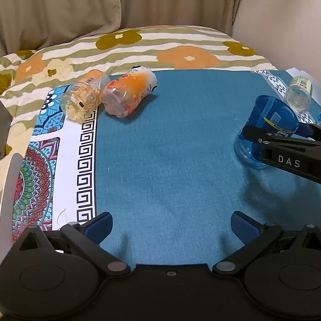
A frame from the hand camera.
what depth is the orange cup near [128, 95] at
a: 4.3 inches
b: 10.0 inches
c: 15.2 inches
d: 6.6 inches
b
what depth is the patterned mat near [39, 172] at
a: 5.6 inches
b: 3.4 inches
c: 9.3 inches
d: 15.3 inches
c
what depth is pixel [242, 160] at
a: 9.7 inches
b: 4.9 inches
a
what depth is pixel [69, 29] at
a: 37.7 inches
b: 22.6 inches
a
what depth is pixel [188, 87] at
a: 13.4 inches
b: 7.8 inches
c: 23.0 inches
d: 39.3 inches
a
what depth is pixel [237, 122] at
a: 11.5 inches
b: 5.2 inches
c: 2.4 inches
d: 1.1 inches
a
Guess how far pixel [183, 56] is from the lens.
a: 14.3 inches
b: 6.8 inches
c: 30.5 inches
c
